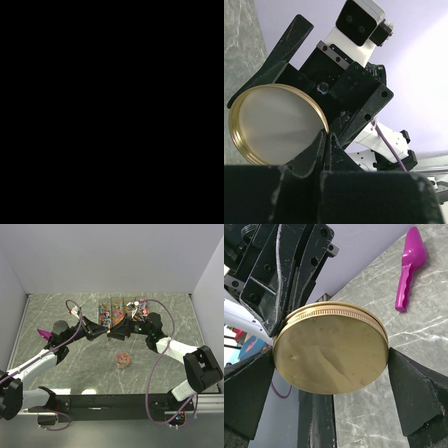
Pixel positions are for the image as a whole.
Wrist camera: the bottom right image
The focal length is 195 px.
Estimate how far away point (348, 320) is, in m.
0.12
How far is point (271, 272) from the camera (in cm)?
17.7
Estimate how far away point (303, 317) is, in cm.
11.6
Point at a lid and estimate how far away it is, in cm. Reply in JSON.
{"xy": [331, 354], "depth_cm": 13.0}
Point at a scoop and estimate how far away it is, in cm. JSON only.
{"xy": [409, 267], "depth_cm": 45.3}
